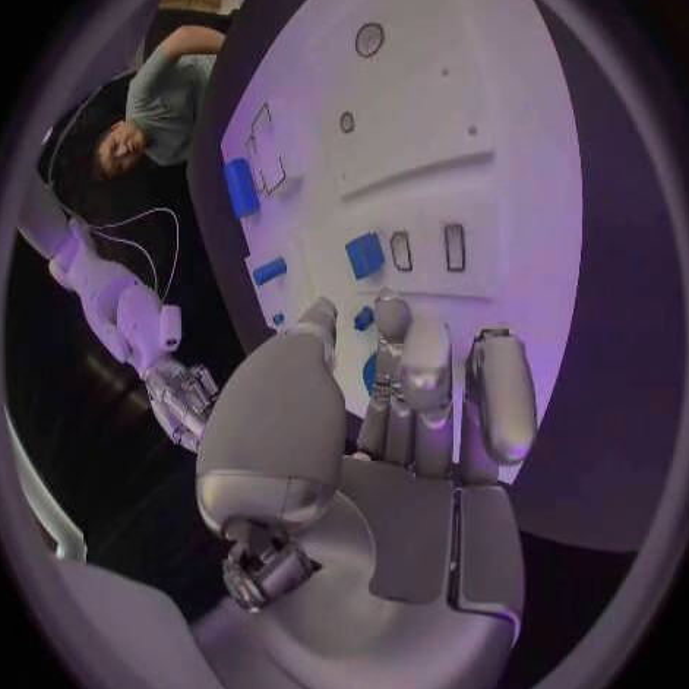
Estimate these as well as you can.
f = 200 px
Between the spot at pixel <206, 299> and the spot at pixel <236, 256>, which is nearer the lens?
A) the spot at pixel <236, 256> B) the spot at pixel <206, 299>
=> A) the spot at pixel <236, 256>
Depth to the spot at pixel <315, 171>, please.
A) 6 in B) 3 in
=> A) 6 in
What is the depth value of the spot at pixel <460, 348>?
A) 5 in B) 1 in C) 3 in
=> A) 5 in
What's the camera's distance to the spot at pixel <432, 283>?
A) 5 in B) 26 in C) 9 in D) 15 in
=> A) 5 in
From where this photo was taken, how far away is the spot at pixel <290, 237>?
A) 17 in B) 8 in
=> B) 8 in
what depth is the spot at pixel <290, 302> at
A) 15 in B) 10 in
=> B) 10 in
